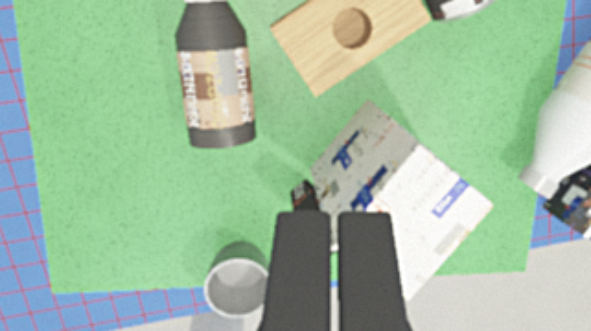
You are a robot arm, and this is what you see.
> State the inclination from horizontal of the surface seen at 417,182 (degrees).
0°
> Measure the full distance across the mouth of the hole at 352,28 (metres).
0.027 metres
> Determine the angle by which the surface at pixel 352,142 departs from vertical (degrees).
0°
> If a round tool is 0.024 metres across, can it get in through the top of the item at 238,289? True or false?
true
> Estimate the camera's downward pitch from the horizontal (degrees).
71°
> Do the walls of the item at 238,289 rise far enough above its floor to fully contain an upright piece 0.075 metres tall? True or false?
false
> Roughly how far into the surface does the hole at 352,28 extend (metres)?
0.029 metres
